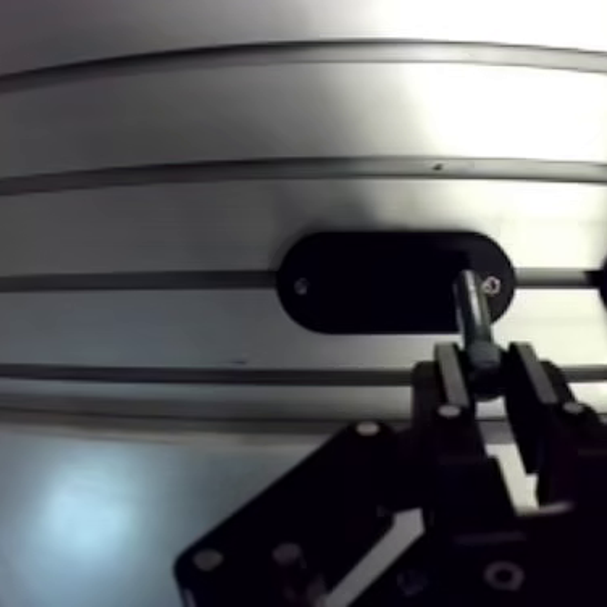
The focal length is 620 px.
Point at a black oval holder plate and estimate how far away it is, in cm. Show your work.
Pixel: (365, 281)
Edge pixels: (276, 282), (515, 282)
Size in pixels = 515 − 276 = 239 px
Physical size ≈ 10.4 cm
Distance from the camera = focal length × physical size ÷ size in pixels = 620 × 10.4 ÷ 239 = 27.0 cm
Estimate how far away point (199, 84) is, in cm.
24.4
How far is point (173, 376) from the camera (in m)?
0.297
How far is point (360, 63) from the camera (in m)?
0.242
